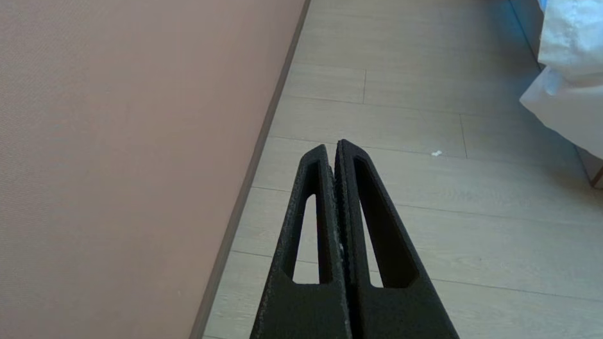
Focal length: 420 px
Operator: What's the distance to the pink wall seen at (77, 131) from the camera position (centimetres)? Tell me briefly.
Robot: Roughly 38.4 centimeters.
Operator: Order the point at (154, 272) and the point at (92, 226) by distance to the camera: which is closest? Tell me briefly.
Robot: Closer: the point at (92, 226)
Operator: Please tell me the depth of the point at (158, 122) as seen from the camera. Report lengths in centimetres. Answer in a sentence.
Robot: That's 54.6 centimeters.
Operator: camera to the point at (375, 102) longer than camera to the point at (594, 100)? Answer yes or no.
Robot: yes
